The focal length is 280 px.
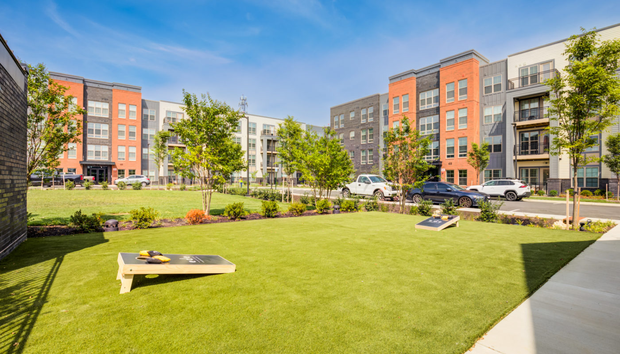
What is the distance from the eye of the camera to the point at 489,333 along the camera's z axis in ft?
10.2

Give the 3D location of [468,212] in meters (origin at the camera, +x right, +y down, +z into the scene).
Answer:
(7.26, 1.62, 12.84)

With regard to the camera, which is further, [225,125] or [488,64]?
[488,64]

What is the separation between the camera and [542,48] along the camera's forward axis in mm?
28656

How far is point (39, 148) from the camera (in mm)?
10156

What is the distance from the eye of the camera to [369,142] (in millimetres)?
44969

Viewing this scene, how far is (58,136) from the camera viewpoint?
9930 mm

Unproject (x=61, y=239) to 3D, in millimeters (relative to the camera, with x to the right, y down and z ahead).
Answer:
(-6908, 1729, 7773)

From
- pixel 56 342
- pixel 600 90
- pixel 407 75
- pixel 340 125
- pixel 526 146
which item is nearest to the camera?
pixel 56 342

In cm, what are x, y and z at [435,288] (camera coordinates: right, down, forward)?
(195, 173, 436)

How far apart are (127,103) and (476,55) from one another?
168 feet

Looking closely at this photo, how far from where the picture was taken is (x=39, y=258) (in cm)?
585

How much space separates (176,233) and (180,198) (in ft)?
46.9

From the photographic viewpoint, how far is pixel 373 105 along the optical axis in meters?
44.7

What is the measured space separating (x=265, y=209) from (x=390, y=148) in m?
7.26

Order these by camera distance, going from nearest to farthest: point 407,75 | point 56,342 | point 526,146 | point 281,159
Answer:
point 56,342 → point 281,159 → point 526,146 → point 407,75

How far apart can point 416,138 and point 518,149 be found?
2240 centimetres

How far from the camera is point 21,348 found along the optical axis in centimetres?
271

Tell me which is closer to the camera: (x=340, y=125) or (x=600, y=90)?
(x=600, y=90)

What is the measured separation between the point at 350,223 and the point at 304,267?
242 inches

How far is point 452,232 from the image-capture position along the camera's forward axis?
9.24 metres

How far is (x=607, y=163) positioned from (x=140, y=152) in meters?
57.1

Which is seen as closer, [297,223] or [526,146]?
[297,223]
